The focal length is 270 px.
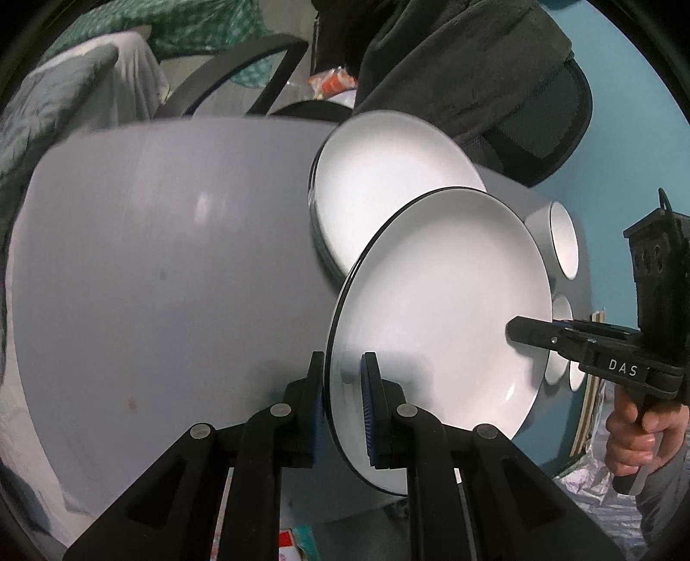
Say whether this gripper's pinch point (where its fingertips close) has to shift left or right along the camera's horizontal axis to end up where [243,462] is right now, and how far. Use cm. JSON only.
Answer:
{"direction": "left", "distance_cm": 2.4}

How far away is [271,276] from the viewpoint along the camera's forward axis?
0.592ft

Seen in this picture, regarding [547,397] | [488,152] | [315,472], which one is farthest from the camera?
[488,152]

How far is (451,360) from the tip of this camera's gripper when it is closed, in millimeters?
60

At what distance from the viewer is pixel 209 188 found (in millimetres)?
167

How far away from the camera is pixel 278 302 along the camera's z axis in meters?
0.18

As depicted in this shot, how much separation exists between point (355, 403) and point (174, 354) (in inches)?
5.10

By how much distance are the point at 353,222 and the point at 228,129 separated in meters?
0.13

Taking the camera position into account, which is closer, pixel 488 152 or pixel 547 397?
pixel 547 397

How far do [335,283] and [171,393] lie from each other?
0.15 m

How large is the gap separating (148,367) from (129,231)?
0.325ft

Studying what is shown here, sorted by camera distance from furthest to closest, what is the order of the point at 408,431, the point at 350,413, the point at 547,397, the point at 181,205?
the point at 547,397 > the point at 181,205 > the point at 350,413 > the point at 408,431

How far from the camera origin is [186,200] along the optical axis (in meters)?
0.16

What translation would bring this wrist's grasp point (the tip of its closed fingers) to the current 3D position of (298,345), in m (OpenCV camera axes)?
(-0.032, 0.005, 0.053)

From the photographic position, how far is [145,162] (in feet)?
0.48

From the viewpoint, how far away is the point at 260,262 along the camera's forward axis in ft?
0.58

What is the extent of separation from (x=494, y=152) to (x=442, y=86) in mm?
165

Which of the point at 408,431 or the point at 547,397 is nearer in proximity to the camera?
the point at 408,431

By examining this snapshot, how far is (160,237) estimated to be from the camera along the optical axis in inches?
5.99

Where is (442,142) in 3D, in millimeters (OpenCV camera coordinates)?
(88, -131, 196)

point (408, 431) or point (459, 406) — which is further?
point (459, 406)

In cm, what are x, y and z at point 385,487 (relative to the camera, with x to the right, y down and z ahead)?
(2.0, 9.1, 9.6)

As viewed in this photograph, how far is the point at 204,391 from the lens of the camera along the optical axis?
157 mm

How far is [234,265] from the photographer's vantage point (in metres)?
0.17

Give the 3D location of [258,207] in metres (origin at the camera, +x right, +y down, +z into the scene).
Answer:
(-0.062, -0.061, 0.180)

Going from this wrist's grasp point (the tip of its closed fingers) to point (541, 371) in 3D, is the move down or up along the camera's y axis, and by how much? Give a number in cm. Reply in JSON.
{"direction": "down", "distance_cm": 2.1}

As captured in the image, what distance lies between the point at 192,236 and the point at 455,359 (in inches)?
7.36
